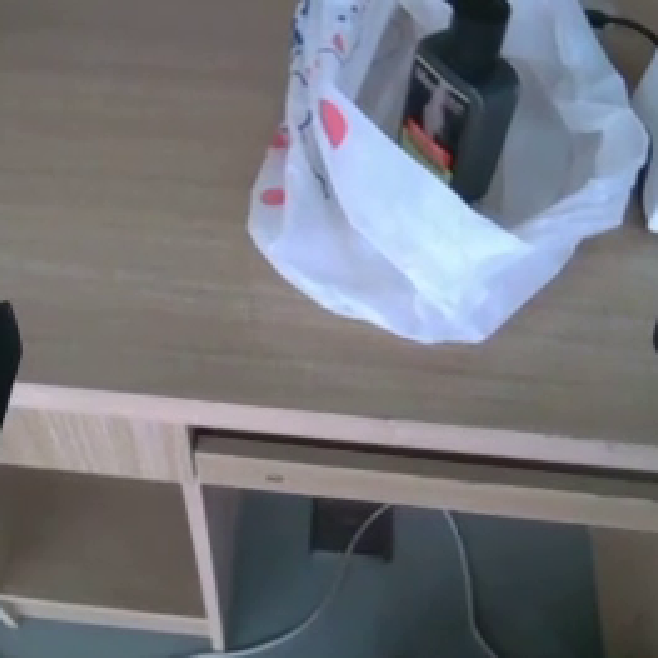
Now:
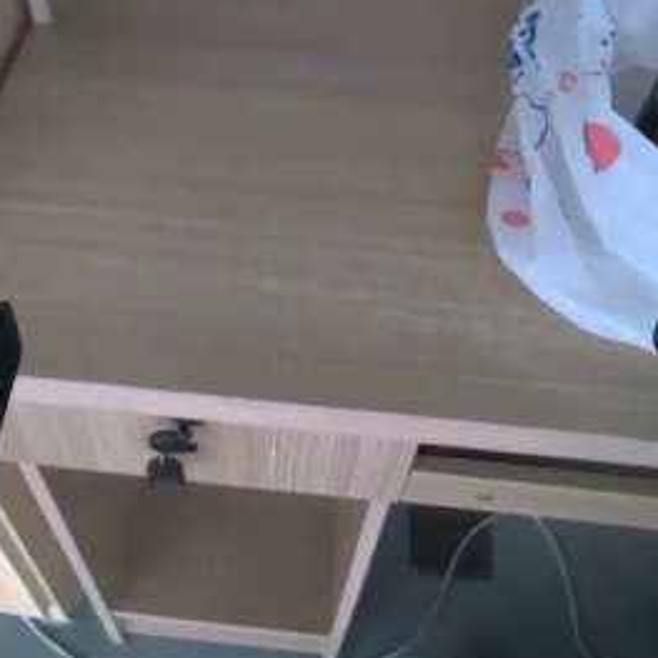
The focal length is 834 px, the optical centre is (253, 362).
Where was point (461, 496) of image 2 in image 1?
[255, 478]
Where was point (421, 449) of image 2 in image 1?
[193, 430]
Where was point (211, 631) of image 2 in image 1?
[99, 615]
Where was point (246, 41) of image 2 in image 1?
[61, 24]
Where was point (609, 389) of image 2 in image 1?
[356, 367]
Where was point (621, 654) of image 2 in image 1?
[514, 637]
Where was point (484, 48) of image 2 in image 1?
hidden
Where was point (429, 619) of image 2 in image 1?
[324, 603]
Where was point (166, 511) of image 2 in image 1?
[57, 496]
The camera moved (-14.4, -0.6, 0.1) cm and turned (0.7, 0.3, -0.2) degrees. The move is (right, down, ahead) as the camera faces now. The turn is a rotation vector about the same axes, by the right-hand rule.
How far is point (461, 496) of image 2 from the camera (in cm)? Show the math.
Same point in image 1: (255, 478)
Lens distortion: small
With the camera's turn undone = (255, 478) rotated by (-0.7, -0.3, 0.2) degrees = (250, 488)
Shift in x = 250 − 461 = -211 px
Pixels from centre = 250 − 253 = -3 px
Depth = (focal length × move right − pixels from centre × move ahead) ÷ shift = (834 × (-14.4) − (-3) × 0.1) ÷ (-211) = (-12009.6 − (-0.3)) ÷ (-211) = -12009.3 ÷ (-211) = 56.9 cm
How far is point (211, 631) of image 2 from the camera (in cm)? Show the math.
Same point in image 1: (99, 615)
Lens distortion: small
With the camera's turn undone = (99, 615) rotated by (-0.7, -0.3, 0.2) degrees = (93, 626)
Shift in x = 93 − 211 = -118 px
Pixels from centre = 93 − 253 = -160 px
Depth = (focal length × move right − pixels from centre × move ahead) ÷ shift = (834 × (-14.4) − (-160) × 0.1) ÷ (-118) = (-12009.6 − (-16)) ÷ (-118) = -11993.6 ÷ (-118) = 101.6 cm
